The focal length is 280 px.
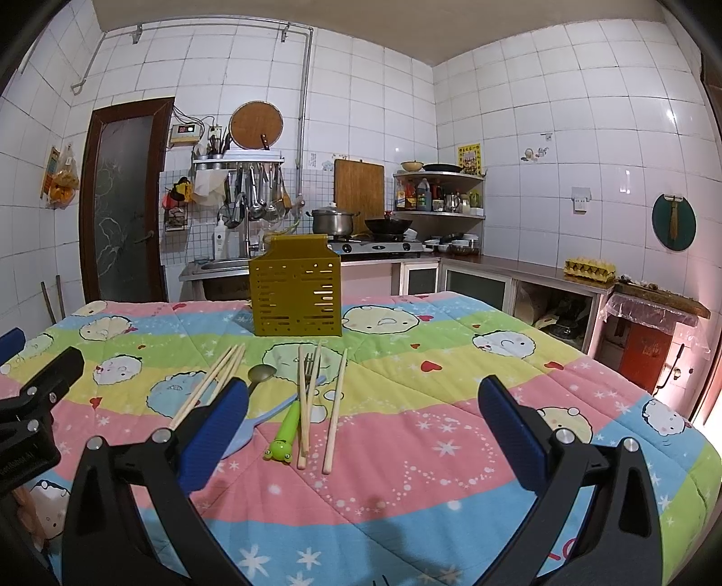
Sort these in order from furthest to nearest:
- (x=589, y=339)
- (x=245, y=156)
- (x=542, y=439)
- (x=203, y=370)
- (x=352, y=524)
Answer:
(x=245, y=156)
(x=589, y=339)
(x=203, y=370)
(x=352, y=524)
(x=542, y=439)

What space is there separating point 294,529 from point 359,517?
4.3 cm

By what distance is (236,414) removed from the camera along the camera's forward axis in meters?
0.090

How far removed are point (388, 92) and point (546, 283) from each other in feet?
6.537

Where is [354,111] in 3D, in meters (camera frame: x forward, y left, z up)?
(1.830, 0.060, 1.447)

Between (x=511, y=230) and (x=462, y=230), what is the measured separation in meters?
0.479

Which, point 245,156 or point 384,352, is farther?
point 245,156

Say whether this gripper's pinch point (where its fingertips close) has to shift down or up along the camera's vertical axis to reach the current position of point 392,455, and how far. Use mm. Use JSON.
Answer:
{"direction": "down", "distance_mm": 91}

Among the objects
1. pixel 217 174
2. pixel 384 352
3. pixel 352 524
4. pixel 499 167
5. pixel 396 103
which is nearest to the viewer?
pixel 352 524

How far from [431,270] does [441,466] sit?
165.1 cm

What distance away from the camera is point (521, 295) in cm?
134.3

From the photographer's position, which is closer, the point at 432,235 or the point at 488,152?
the point at 488,152

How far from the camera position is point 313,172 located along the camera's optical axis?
1787 millimetres

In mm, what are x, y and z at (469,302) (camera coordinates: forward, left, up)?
(578, -235, -15)

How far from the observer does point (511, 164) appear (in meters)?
1.726

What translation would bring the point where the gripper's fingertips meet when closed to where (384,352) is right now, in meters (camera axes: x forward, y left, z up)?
(0.250, -0.029, -0.042)

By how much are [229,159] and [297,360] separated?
1.571 metres

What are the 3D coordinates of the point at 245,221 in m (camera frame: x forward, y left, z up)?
(1.504, 0.688, 0.443)

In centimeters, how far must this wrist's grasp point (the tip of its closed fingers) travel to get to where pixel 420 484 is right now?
11.3

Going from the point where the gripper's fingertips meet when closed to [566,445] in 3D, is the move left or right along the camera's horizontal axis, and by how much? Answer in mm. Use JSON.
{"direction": "right", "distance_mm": 56}

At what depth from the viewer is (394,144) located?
2.077m

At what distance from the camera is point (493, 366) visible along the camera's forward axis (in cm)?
31.8

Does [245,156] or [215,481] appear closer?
[215,481]

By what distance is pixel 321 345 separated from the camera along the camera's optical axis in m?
0.410

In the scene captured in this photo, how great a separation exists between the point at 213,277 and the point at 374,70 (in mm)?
2135

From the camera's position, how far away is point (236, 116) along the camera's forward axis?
1396mm

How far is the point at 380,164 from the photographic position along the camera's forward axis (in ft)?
6.728
